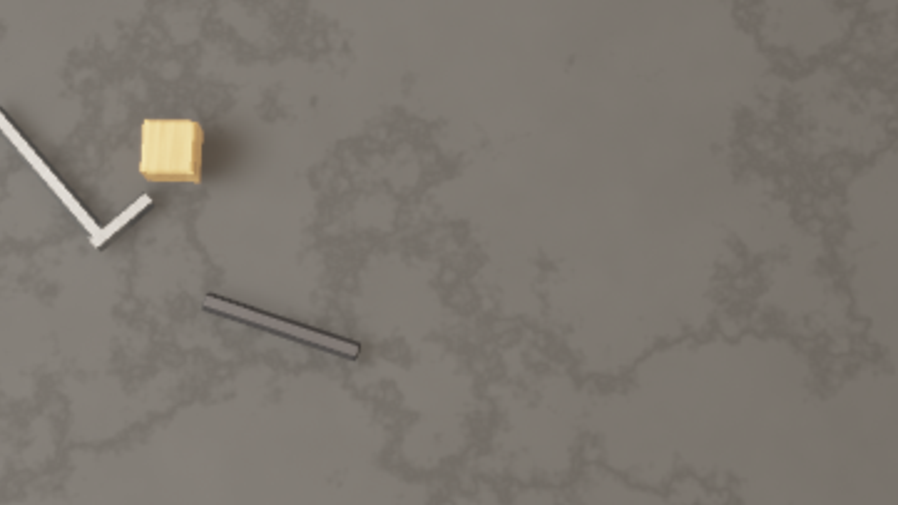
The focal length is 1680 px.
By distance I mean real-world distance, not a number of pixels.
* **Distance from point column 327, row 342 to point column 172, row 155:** 11.1cm
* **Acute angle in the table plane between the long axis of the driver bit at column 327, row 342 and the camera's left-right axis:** 18 degrees
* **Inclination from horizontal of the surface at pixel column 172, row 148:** 0 degrees
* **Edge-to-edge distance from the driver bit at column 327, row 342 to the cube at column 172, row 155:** 5.3cm
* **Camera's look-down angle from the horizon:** 82 degrees
